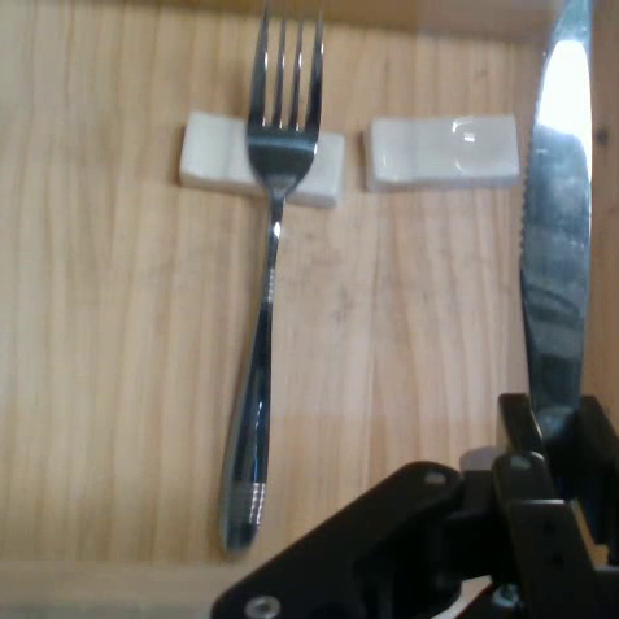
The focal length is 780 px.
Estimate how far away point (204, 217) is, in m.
0.376
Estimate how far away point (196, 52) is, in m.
0.389
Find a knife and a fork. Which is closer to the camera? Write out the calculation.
Knife: at (558, 181), depth ≈ 16.3 cm
Fork: at (282, 145), depth ≈ 36.7 cm
Comparison: 16.3 < 36.7
Closer: knife
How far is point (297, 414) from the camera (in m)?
0.369
